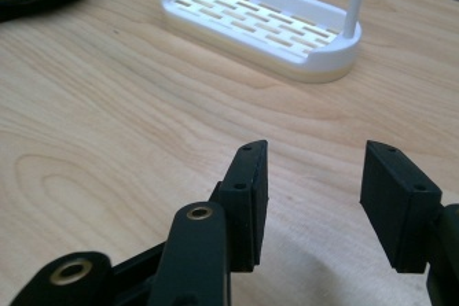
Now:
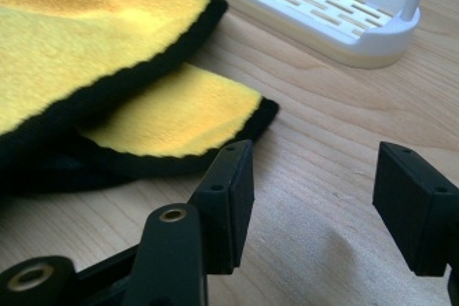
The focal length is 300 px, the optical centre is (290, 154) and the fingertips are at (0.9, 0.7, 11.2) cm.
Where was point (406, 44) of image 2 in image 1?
[354, 58]
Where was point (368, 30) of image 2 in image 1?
[317, 49]
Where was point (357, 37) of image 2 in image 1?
[307, 56]
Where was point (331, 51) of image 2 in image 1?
[285, 70]
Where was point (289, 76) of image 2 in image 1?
[247, 96]
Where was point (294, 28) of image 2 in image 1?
[251, 52]
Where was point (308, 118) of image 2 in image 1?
[264, 132]
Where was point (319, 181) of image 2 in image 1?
[274, 188]
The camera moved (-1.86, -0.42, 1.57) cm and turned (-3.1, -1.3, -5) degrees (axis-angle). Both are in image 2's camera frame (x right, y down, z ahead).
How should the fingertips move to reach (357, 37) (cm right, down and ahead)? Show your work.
Same point in image 1: (307, 56)
Lens distortion: small
With the camera's turn undone = (307, 56) rotated by (3.1, 1.3, 5) degrees = (324, 40)
Parallax in x = 324 - 357 = -33 px
Pixels from centre = 324 - 290 = 34 px
Depth = (focal length × move right - pixels from centre × move ahead) / parallax = (300 × (-1.86) - 34 × 1.57) / (-33) = (-558 - 53.38) / (-33) = -611.38 / (-33) = 18.5 cm
Right of the camera = (x - centre x) × depth / focal length = (357 - 290) × 18.5 / 300 = 4.1 cm
Down from the camera = (y - centre y) × depth / focal length = (37 - 154) × 18.5 / 300 = -7.2 cm
Offset = (right, down, depth) - fingertips = (4.1, -7.2, 18.5) - (0.9, 0.7, 11.2) = (3.2, -7.9, 7.3) cm
Between the fingers? no
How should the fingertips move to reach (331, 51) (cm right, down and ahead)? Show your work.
Same point in image 1: (285, 70)
Lens distortion: small
With the camera's turn undone = (285, 70) rotated by (3.1, 1.3, 5) degrees = (300, 52)
Parallax in x = 300 - 331 = -31 px
Pixels from centre = 300 - 290 = 10 px
Depth = (focal length × move right - pixels from centre × move ahead) / parallax = (300 × (-1.86) - 10 × 1.57) / (-31) = (-558 - 15.7) / (-31) = -573.7 / (-31) = 18.5 cm
Right of the camera = (x - centre x) × depth / focal length = (331 - 290) × 18.5 / 300 = 2.5 cm
Down from the camera = (y - centre y) × depth / focal length = (51 - 154) × 18.5 / 300 = -6.4 cm
Offset = (right, down, depth) - fingertips = (2.5, -6.4, 18.5) - (0.9, 0.7, 11.2) = (1.6, -7.1, 7.3) cm
Between the fingers? no
